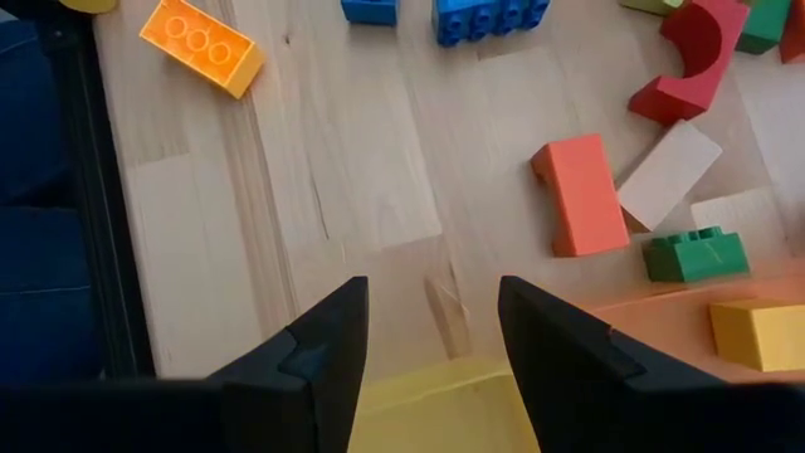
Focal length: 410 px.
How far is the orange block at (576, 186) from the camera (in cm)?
21.2
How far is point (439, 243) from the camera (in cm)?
24.2
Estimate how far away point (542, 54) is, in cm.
24.7
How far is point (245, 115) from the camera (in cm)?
25.6
